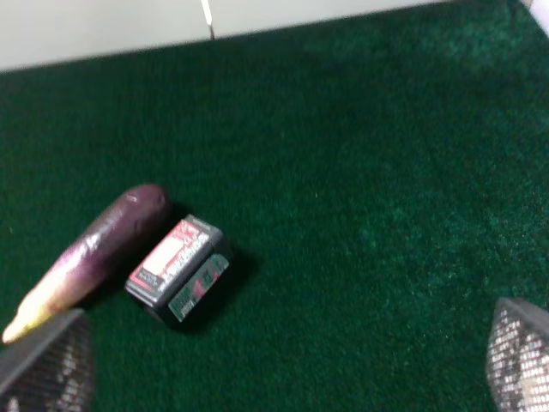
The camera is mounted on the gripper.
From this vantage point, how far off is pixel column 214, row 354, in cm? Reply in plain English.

From where the picture was taken, pixel column 214, row 354 is about 40.4 centimetres away.

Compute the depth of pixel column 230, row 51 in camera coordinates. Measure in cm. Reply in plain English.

From the lens, pixel column 230, row 51 is about 62.5 centimetres away.

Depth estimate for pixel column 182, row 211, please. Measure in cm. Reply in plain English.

Along the camera's viewing axis, pixel column 182, row 211 is 48.9 centimetres out.

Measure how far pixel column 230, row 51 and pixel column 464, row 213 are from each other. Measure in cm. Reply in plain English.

The distance from pixel column 230, row 51 to pixel column 464, row 213 is 33.4 centimetres.

